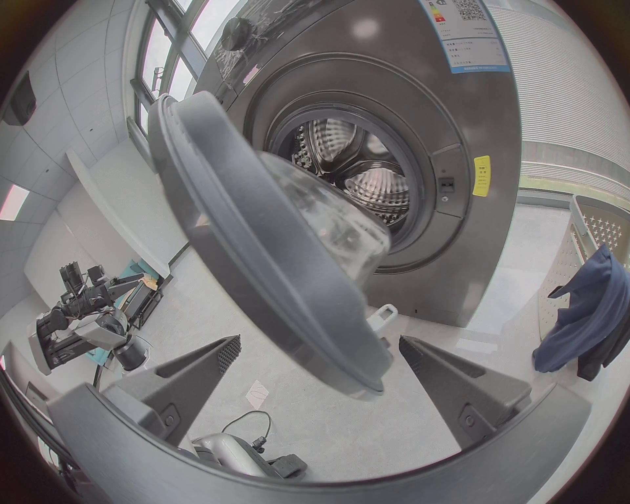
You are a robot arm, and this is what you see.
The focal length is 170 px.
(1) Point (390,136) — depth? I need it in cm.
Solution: about 18cm
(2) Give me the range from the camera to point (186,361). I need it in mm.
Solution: about 55mm
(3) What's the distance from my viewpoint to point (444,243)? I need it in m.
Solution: about 0.24m
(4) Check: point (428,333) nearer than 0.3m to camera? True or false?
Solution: false
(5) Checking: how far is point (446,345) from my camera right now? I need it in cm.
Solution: about 39cm
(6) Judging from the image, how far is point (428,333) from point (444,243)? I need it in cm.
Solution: about 36cm
